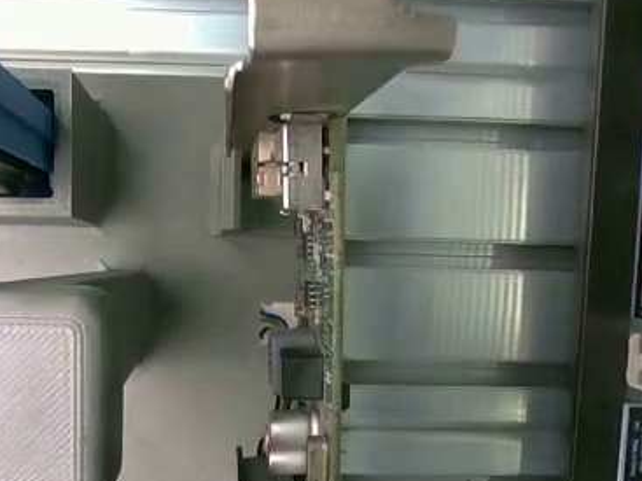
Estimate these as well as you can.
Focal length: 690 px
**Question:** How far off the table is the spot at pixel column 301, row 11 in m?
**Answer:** roughly 0.139 m

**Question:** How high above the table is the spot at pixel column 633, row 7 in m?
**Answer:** roughly 0.016 m

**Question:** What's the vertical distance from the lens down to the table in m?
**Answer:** roughly 0.223 m

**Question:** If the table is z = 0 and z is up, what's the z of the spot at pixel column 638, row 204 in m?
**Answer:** roughly 0.017 m

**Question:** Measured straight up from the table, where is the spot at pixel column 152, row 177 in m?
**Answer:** roughly 0.000 m

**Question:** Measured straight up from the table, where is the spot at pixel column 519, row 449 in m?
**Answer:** roughly 0.000 m

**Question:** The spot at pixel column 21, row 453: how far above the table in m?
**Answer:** roughly 0.142 m

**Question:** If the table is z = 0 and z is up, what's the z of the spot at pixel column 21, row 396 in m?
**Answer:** roughly 0.142 m

